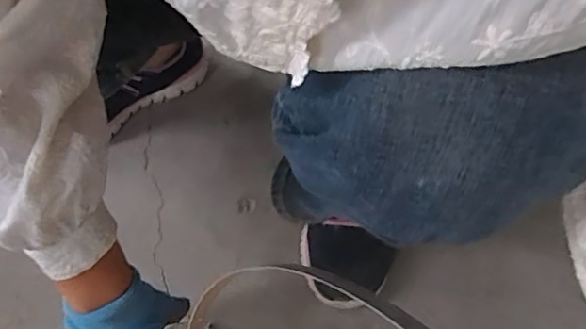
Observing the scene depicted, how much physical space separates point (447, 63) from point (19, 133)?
0.783ft

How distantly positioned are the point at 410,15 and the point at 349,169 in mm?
79

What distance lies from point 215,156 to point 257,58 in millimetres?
446

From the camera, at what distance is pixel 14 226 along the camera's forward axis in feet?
1.086

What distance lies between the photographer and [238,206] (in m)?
0.670

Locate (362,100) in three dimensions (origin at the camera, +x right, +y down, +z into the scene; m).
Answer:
(0.030, -0.028, 0.267)

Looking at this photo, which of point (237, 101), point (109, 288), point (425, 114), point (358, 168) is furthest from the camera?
point (237, 101)

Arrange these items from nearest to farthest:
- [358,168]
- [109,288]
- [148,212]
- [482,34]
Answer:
[482,34], [358,168], [109,288], [148,212]

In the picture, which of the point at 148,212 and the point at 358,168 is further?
the point at 148,212

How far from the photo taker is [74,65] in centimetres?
33.8

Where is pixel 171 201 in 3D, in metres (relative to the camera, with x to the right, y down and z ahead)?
(-0.148, 0.045, 0.657)

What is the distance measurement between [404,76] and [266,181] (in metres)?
0.455

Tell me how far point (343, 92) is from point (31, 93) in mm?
183

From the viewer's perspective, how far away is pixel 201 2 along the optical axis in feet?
0.801

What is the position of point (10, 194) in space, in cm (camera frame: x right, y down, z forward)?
(-18.5, 1.9, 33.9)

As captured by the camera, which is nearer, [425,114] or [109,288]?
[425,114]

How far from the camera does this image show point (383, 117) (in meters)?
0.258

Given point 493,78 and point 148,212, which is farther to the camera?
point 148,212

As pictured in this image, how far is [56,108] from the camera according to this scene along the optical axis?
33.1 cm

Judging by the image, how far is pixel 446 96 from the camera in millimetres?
249

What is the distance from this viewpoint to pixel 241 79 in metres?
0.803

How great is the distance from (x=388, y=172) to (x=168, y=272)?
1.302 ft

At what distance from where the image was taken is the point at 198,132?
2.424 ft
